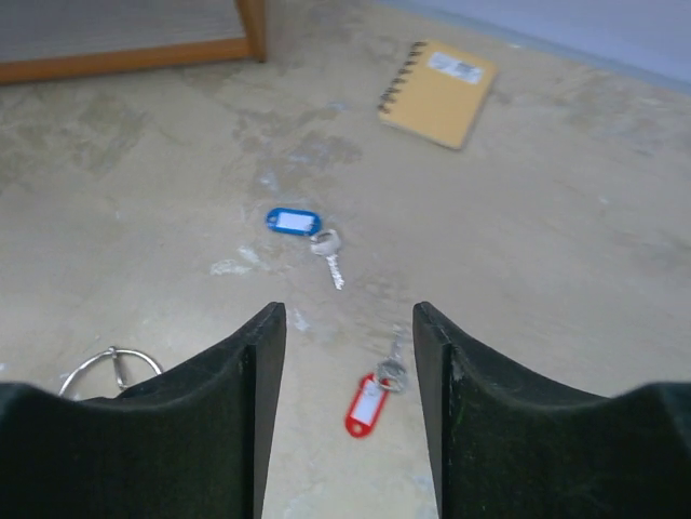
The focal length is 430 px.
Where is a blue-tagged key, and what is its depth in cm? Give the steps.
Position in the image: (300, 222)
Edge pixels: (265, 218), (321, 225)
Size in pixels = √((321 − 265)² + (225 − 218)²) = 56 px
Actual size ≈ 5.0 cm
Distance from the camera = focal length × actual size / size in pixels = 430 × 5.0 / 56 = 38.4 cm
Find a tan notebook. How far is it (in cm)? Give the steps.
Position in the image: (435, 96)
Edge pixels: (396, 76), (479, 108)
Size in pixels = √((479 − 396)² + (108 − 76)²) = 89 px
Actual size ≈ 8.5 cm
Distance from the camera = focal length × actual size / size in pixels = 430 × 8.5 / 89 = 41.1 cm
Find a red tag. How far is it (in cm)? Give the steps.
Position in the image: (370, 397)
Edge pixels: (353, 436), (376, 382)
Size in pixels = √((376 − 353)² + (436 − 382)²) = 59 px
Actual size ≈ 4.2 cm
Distance from the camera = focal length × actual size / size in pixels = 430 × 4.2 / 59 = 30.6 cm
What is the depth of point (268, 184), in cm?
38.6
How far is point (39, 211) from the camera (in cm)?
38.5
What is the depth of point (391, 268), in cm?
35.6
